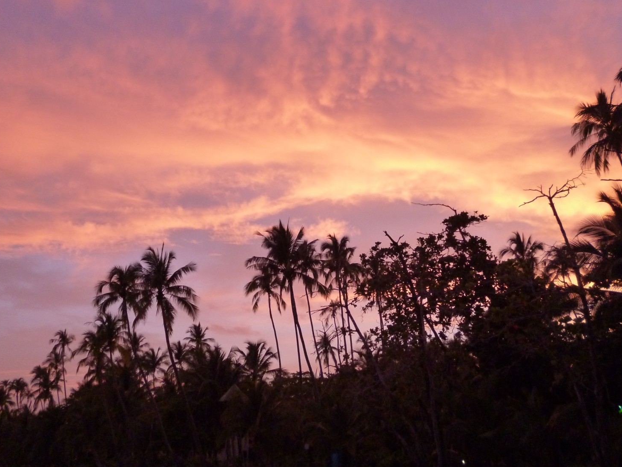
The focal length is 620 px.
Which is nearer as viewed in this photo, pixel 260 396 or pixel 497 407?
pixel 497 407

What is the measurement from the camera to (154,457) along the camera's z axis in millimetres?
35739

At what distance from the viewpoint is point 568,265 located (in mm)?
16167

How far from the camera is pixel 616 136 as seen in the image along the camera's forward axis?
18.8m

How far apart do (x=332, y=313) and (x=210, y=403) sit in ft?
54.7

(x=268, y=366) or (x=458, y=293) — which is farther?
(x=268, y=366)

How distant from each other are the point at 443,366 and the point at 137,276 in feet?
66.2

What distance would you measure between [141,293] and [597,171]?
75.7ft

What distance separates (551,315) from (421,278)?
3585 millimetres

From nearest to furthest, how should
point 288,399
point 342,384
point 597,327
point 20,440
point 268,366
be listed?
point 597,327, point 342,384, point 288,399, point 268,366, point 20,440

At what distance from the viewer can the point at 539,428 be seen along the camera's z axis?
17.9 m

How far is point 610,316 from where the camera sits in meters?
17.6

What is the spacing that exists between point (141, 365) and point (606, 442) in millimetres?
29290

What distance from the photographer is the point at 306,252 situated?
30.7 m

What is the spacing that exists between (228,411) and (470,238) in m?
14.3

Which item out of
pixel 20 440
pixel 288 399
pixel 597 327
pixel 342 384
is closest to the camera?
pixel 597 327

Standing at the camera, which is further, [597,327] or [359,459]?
[359,459]

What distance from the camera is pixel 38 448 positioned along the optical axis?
4609 cm

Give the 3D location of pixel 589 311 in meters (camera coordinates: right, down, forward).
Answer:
(7.23, 2.03, 16.24)

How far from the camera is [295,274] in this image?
30.8 meters

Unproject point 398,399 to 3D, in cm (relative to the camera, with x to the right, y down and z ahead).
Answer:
(259, 492, 1856)

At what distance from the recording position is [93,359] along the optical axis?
135 feet

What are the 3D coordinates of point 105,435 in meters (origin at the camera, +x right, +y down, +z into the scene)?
(-12.90, 12.65, 39.03)
